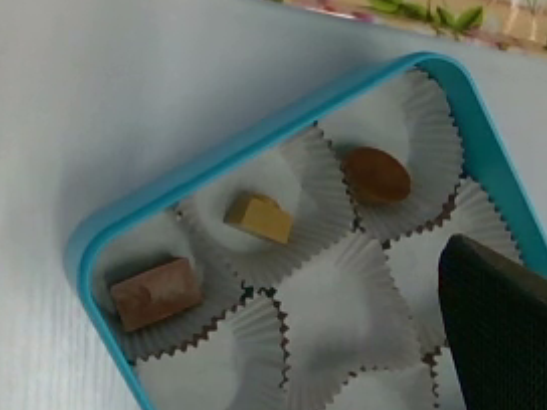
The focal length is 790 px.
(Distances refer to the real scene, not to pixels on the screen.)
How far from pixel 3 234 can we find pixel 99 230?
0.173 feet

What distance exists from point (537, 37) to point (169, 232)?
214 mm

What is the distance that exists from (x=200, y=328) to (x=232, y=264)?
0.032 metres

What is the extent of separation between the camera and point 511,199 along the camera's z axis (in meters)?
0.356

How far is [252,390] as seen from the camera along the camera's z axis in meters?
0.350

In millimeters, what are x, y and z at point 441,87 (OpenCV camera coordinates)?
(74, -53, 357)

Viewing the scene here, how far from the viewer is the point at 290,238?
1.155 feet

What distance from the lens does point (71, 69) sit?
1.083ft

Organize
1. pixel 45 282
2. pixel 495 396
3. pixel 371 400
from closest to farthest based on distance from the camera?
1. pixel 495 396
2. pixel 45 282
3. pixel 371 400

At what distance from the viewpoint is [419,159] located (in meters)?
0.376

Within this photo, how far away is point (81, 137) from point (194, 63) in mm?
60

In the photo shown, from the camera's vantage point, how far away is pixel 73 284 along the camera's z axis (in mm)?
320

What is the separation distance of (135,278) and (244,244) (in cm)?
5.2

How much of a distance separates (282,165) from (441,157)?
0.243ft

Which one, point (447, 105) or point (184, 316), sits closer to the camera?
point (184, 316)

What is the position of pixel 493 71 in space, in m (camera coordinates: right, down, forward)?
(0.110, -0.067, 0.401)

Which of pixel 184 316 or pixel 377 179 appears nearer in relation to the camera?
pixel 184 316

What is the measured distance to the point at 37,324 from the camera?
1.088 feet

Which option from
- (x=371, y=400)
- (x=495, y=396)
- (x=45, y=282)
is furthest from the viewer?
(x=371, y=400)

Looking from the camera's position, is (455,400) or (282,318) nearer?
(282,318)

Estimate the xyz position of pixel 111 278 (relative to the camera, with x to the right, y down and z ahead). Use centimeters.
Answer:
(-6.9, 3.1, 33.5)

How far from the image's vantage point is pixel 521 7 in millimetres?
403

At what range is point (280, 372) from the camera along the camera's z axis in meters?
0.338
